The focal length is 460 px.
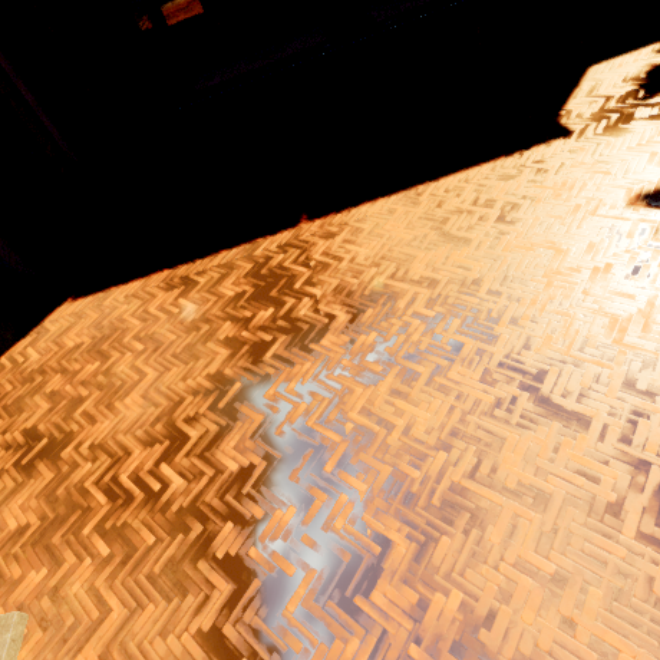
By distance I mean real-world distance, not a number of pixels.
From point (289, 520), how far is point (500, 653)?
5.73 feet

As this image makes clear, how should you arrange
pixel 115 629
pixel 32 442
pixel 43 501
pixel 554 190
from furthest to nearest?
pixel 554 190
pixel 32 442
pixel 43 501
pixel 115 629

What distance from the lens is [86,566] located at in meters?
4.27

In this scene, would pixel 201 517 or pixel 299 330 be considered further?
pixel 299 330

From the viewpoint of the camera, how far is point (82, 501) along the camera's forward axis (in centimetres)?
472

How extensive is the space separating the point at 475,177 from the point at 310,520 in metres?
4.95

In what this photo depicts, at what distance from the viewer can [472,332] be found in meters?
4.84

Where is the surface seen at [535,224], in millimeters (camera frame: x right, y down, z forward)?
(2419, -1274, 5560)

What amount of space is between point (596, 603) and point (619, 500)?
738 millimetres

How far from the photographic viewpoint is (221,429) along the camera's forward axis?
485 centimetres

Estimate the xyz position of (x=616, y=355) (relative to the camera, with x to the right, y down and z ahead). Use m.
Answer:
(2.52, 0.20, 4.31)

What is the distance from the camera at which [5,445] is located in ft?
18.0

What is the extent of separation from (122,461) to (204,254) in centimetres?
331

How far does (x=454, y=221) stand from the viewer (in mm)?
5961

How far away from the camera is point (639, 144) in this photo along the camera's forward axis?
5.99 meters

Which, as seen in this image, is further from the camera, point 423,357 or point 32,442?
point 32,442

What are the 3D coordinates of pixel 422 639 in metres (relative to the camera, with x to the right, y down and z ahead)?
(0.61, 2.10, 3.38)

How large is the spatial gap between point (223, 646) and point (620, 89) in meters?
8.46

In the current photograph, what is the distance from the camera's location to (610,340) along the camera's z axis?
4410 millimetres

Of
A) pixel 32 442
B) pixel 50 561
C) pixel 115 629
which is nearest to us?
pixel 115 629

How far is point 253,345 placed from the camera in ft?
18.0

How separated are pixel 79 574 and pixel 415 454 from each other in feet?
10.7
